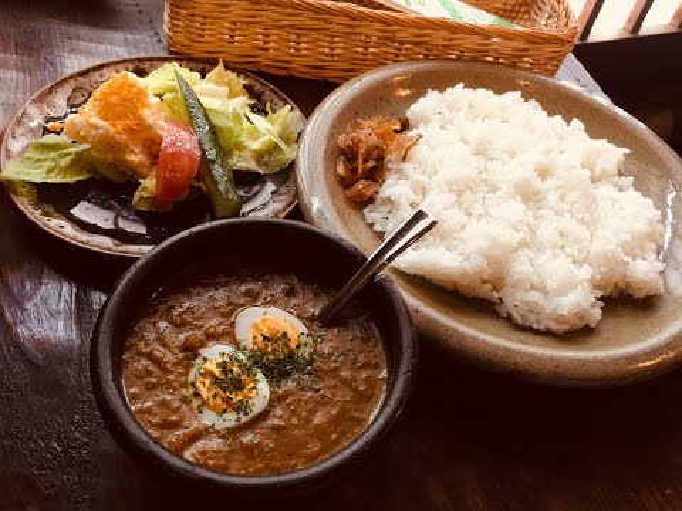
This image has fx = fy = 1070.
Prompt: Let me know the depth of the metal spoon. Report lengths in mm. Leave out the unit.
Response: 496

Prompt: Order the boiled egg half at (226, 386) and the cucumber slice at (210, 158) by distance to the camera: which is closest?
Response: boiled egg half

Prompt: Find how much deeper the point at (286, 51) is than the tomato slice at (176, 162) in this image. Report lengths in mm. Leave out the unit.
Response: 121

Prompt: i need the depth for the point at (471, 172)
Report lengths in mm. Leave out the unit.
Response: 633

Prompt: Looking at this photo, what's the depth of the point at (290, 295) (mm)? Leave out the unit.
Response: 525

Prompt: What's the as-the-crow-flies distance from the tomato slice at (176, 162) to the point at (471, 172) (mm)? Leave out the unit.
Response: 173

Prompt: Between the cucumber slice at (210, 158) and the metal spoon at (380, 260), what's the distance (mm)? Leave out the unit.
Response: 161

